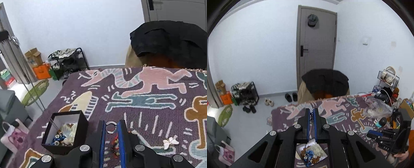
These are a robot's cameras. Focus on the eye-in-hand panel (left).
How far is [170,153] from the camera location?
0.747ft

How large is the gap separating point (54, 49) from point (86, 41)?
0.71m

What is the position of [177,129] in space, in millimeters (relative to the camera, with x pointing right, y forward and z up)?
(195, 271, -117)

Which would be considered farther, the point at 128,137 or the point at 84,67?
the point at 84,67

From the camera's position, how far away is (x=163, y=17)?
1283mm

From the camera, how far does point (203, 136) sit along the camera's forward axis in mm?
221

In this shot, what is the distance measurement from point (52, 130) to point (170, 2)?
1.69 meters

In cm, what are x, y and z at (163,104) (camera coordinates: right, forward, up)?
(18.3, 34.9, -6.3)

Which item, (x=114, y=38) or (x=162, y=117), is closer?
(x=162, y=117)

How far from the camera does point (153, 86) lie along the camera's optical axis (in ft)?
1.41

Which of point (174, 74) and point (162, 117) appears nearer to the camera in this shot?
point (162, 117)

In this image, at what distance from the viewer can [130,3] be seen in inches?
52.45

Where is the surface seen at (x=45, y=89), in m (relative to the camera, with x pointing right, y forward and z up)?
(-1.105, 2.191, -0.088)

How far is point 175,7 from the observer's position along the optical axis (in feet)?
3.74

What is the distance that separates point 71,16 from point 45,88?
1380 millimetres

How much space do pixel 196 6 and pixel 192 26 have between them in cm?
106.8

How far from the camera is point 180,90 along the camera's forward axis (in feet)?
1.23

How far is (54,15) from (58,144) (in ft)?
6.72

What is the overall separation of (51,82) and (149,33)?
7.102 ft

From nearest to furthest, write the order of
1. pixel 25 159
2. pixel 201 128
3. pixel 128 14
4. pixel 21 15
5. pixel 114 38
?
1. pixel 201 128
2. pixel 25 159
3. pixel 128 14
4. pixel 114 38
5. pixel 21 15

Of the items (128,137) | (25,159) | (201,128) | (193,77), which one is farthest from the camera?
(193,77)

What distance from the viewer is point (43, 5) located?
5.375ft

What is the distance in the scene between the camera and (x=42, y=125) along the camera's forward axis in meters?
0.40
